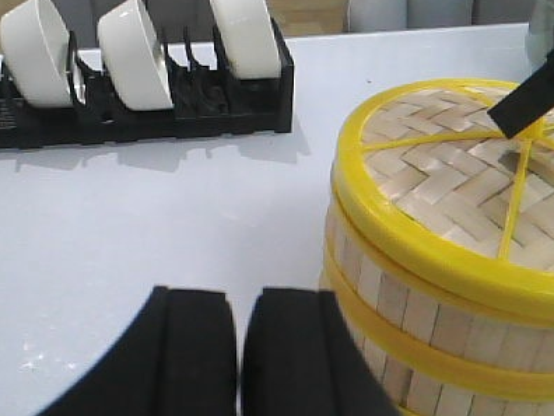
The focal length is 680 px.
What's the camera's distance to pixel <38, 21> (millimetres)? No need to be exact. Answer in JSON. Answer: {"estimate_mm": 632}
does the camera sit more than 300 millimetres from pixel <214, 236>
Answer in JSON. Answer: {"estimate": true}
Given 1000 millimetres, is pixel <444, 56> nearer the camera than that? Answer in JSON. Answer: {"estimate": true}
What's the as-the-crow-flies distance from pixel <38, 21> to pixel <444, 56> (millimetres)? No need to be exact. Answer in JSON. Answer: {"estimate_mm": 490}
